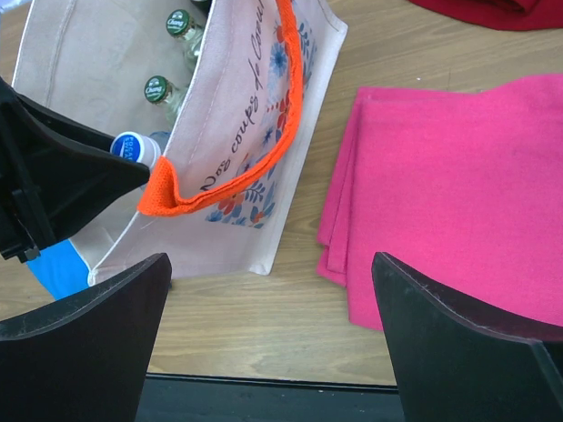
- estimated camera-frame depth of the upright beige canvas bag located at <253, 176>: 0.303 m
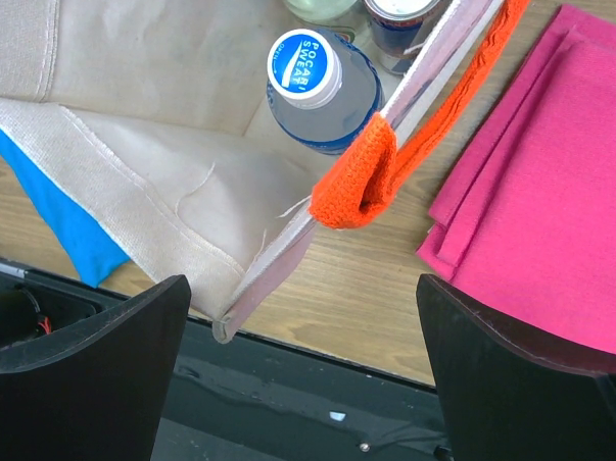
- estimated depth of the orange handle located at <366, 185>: 0.134 m
